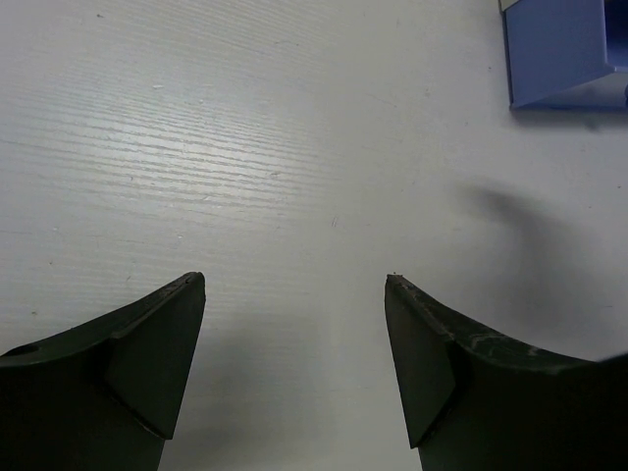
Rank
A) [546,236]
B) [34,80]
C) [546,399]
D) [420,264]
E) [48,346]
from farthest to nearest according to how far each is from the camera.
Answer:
[546,236]
[420,264]
[34,80]
[48,346]
[546,399]

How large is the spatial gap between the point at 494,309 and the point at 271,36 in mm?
258

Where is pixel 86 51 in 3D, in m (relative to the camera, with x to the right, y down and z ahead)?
(-0.114, -0.097, 0.198)

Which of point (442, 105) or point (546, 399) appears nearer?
point (546, 399)

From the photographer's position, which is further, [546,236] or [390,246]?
[546,236]

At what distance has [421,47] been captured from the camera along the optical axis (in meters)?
0.28

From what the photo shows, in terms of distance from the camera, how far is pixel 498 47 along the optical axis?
1.021 ft

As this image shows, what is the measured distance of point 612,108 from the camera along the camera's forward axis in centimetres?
35.6

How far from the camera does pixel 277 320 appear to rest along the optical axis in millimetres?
235

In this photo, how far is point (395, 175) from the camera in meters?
0.27

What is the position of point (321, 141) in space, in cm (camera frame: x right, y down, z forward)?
(0.9, -6.3, 24.8)

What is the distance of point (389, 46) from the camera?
27.0 cm

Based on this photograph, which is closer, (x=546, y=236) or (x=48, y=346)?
(x=48, y=346)

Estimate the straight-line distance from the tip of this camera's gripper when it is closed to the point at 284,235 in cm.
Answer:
9.1

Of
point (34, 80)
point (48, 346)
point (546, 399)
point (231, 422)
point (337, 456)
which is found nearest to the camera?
point (546, 399)

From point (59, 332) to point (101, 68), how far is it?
0.452 feet

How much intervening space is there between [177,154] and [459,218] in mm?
206

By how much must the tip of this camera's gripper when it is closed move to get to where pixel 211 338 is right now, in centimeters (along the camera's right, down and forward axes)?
(-4.9, 4.0, 7.0)

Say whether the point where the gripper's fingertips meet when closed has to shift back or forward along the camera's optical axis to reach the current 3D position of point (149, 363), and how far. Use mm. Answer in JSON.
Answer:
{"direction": "back", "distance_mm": 51}

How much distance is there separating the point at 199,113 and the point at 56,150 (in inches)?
2.97

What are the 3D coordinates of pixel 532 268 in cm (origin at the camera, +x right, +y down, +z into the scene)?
(19.0, 2.5, 32.2)

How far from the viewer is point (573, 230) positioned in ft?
1.13

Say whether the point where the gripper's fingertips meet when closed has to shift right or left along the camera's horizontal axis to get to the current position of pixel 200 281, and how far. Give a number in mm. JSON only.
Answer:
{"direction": "left", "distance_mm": 35}

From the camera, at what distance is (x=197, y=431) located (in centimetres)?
21.6

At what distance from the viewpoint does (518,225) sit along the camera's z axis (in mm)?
317

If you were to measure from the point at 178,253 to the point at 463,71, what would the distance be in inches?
9.90

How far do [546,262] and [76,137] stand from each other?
14.09 inches
